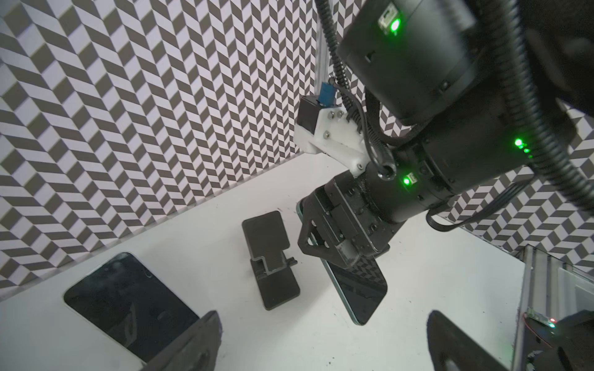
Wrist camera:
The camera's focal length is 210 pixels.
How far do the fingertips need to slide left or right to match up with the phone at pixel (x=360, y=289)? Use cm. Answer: 5.4 right
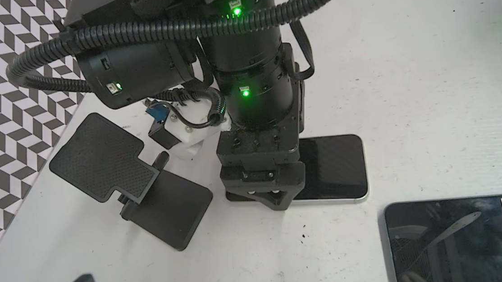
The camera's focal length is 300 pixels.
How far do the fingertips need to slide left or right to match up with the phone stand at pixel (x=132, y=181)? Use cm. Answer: 10.3 left
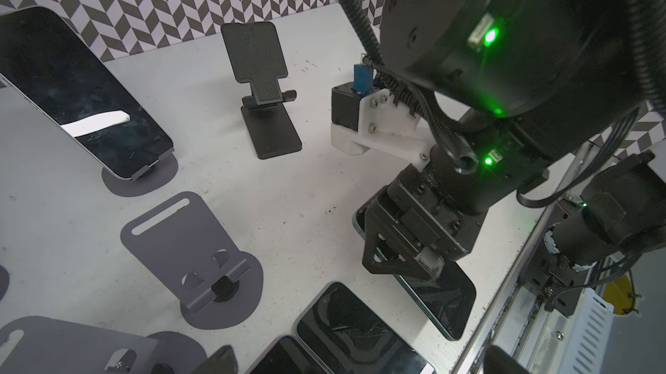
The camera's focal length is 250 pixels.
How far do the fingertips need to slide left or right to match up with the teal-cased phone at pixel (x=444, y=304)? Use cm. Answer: 9.6 right
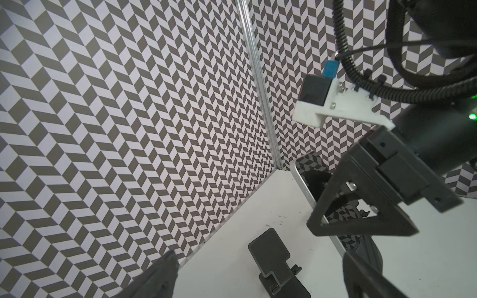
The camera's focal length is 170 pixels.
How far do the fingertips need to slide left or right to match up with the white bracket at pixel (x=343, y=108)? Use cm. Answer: 8.4 right
